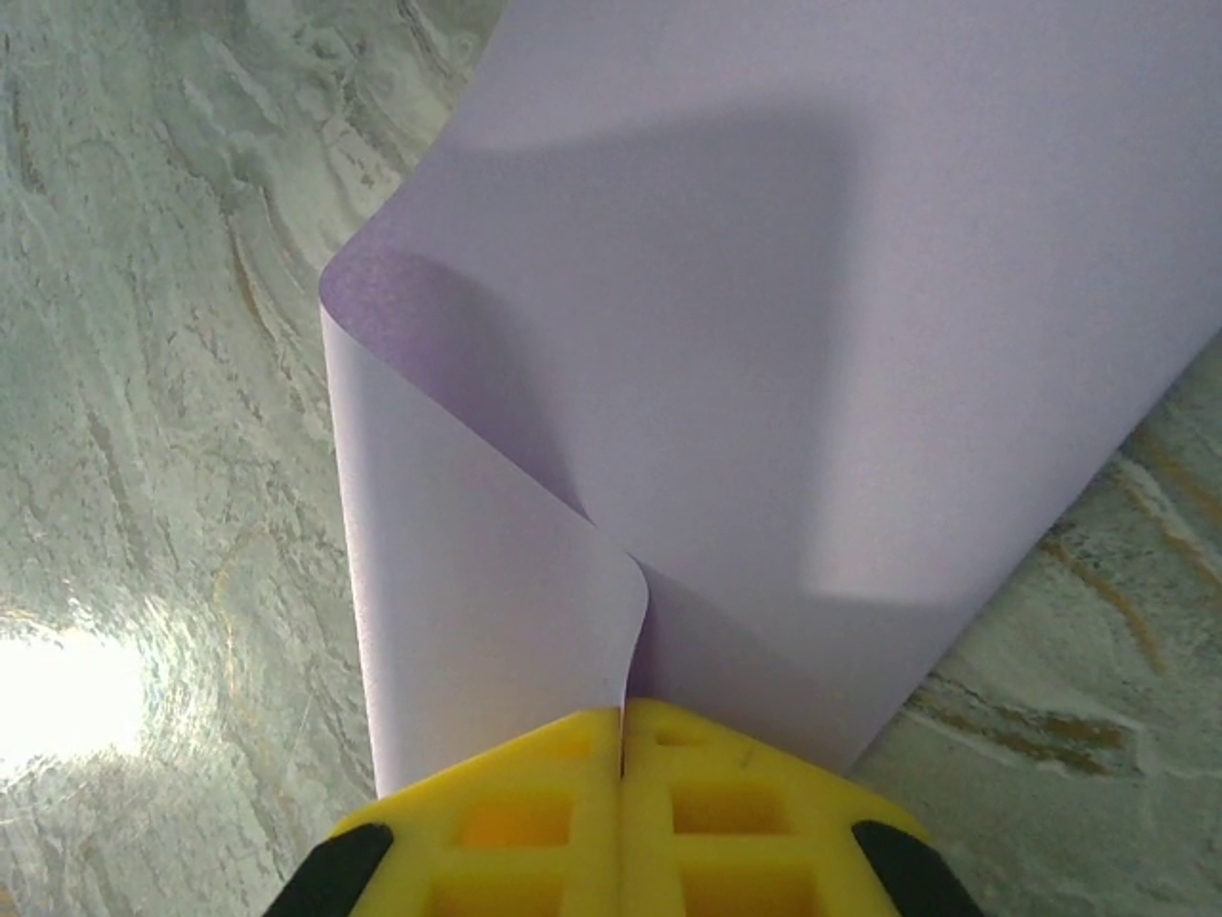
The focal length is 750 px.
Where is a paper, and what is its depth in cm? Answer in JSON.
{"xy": [802, 287], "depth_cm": 8.5}
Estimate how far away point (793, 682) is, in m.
0.086
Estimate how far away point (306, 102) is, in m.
0.131
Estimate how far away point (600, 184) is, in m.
0.099
